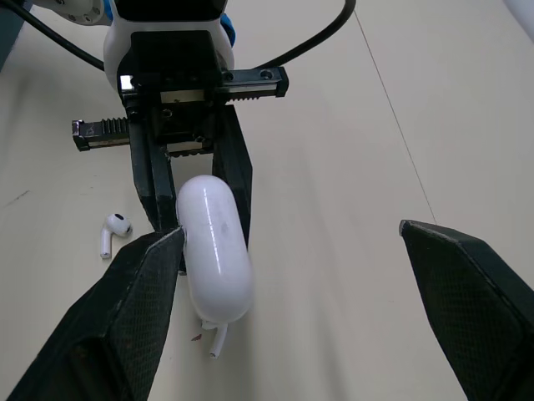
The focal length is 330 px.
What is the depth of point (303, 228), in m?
0.267
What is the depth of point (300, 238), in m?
0.262
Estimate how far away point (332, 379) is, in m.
0.217
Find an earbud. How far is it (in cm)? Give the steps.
Pixel: (118, 225)
Edge pixels: (101, 246), (124, 217)
Apparent size = √((124 - 101)² + (246 - 217)²) = 37 px
Physical size ≈ 2.3 cm
Depth = focal length · physical size / apparent size = 330 · 2.3 / 37 = 20.5 cm
